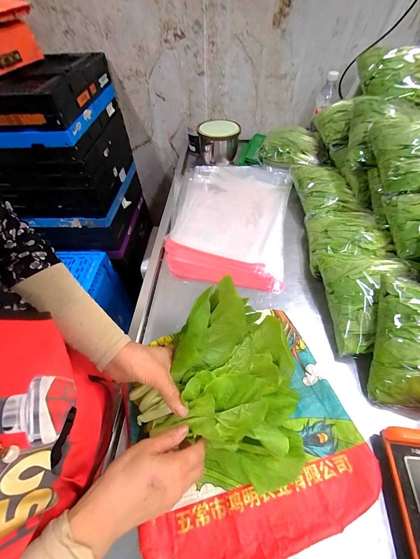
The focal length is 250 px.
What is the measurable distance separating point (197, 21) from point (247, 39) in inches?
7.67

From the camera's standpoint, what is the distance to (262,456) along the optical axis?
33.3cm

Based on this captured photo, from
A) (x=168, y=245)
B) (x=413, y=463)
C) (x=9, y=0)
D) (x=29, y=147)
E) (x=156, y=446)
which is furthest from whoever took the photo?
(x=9, y=0)

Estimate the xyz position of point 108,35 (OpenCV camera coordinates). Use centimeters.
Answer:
(-34.5, -82.7, 84.6)

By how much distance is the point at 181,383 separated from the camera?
347mm

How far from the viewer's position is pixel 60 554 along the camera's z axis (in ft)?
0.68

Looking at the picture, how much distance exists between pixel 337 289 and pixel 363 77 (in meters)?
0.77

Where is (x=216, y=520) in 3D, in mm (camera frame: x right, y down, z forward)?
(9, 313, 323)

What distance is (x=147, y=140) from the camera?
109.5 cm

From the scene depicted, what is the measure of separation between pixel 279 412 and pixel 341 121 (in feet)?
2.73

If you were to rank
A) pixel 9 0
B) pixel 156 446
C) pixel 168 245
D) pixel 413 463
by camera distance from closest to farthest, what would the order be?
pixel 156 446 → pixel 413 463 → pixel 168 245 → pixel 9 0

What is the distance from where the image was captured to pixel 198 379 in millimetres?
325

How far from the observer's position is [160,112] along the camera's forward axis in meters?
1.03

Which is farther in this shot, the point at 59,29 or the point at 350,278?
the point at 59,29

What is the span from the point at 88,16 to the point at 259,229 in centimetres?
90.8

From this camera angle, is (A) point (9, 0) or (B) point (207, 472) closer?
(B) point (207, 472)

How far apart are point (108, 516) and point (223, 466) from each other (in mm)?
169

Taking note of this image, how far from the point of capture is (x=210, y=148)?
864 mm

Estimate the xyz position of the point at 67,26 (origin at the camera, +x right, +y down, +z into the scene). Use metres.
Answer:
(-0.472, -0.840, 0.826)

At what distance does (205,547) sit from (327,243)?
55.6 cm

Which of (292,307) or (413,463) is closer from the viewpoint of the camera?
(413,463)

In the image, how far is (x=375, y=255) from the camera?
53.1 centimetres

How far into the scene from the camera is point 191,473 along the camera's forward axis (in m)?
0.28
